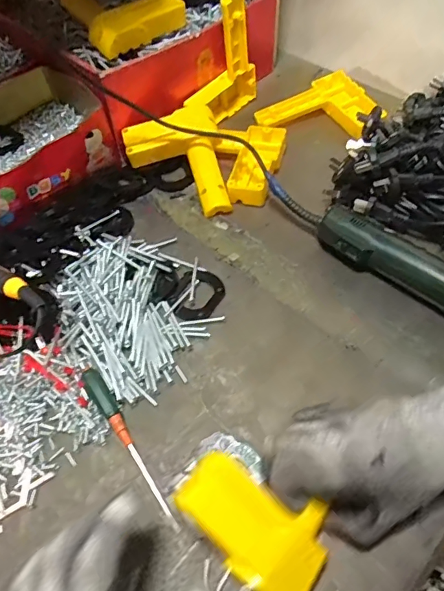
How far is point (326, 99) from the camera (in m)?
0.604
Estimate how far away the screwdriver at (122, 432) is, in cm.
37.1
